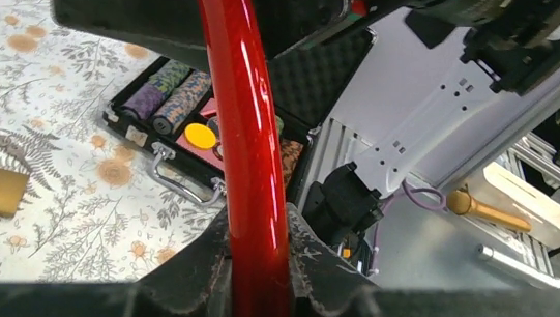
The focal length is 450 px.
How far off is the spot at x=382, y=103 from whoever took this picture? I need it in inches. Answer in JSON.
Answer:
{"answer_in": 35.3}
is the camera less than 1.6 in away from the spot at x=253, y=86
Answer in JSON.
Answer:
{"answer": false}
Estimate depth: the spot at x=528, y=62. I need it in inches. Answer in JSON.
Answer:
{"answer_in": 18.6}
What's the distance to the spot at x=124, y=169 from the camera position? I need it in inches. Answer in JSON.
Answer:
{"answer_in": 23.7}
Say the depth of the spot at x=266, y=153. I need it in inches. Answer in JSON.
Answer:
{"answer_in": 3.8}
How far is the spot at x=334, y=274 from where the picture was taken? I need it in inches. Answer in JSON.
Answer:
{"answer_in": 3.4}
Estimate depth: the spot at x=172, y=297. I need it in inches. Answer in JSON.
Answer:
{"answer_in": 2.8}
